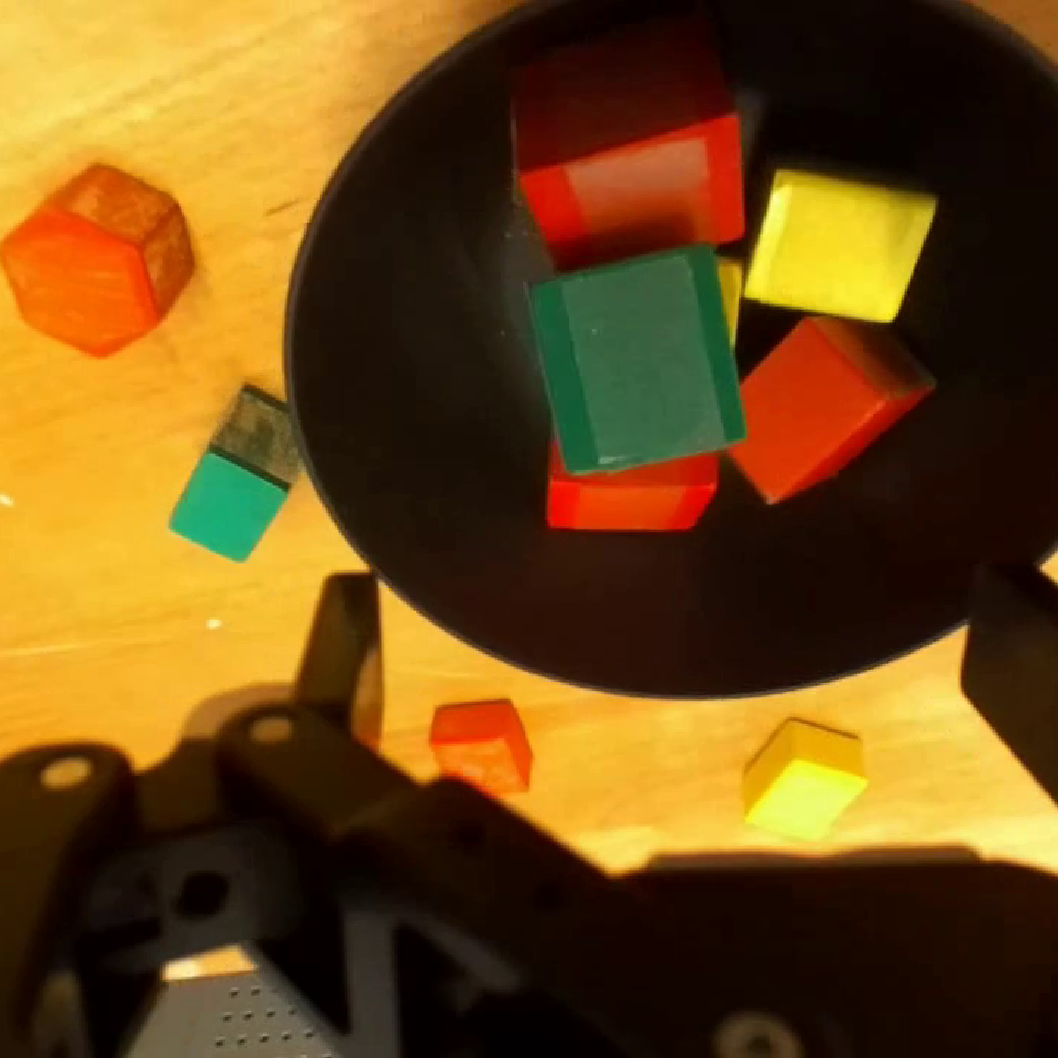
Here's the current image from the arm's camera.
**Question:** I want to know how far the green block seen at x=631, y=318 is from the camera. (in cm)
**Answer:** 20.2 cm

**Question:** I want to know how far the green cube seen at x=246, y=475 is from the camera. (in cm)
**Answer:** 28.1 cm

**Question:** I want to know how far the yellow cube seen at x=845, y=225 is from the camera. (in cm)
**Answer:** 22.0 cm

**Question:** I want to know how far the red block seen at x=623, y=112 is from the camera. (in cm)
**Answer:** 19.7 cm

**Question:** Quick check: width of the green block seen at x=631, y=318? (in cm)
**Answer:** 3.6 cm

